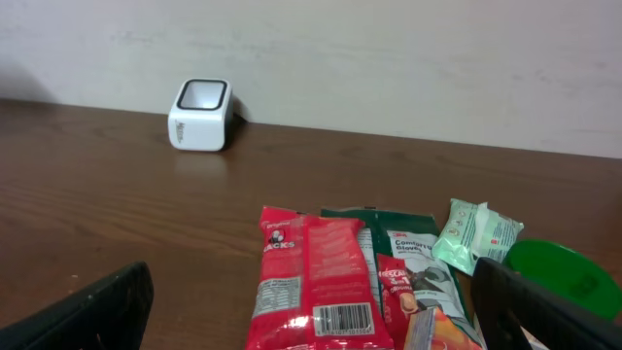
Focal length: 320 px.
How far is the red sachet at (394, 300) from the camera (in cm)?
28.0
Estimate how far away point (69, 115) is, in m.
0.62
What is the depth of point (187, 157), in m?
0.50
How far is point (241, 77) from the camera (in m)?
0.59
